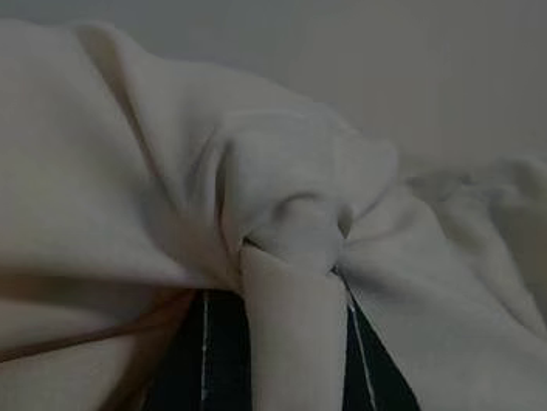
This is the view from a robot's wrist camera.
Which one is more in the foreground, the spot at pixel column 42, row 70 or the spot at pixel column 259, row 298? spot at pixel column 259, row 298
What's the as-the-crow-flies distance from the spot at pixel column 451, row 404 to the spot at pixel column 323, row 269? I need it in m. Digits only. 0.034
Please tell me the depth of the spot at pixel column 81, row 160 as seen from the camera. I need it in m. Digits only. 0.101
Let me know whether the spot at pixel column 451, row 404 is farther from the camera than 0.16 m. no
